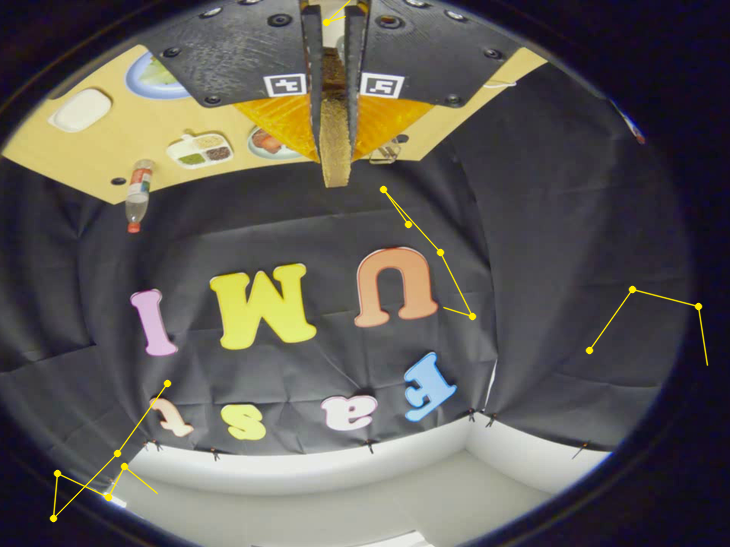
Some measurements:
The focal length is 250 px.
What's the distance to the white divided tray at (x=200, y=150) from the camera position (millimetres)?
443 mm
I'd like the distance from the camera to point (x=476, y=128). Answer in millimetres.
689 mm
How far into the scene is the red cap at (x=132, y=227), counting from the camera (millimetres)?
377 mm
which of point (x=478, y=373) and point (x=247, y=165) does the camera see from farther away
point (x=478, y=373)
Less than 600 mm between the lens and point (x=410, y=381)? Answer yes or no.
no
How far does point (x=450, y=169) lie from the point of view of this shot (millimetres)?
855 mm
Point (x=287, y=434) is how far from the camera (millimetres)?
810 mm
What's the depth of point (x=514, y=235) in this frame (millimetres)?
721 mm
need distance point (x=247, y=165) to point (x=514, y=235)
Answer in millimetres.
924 mm
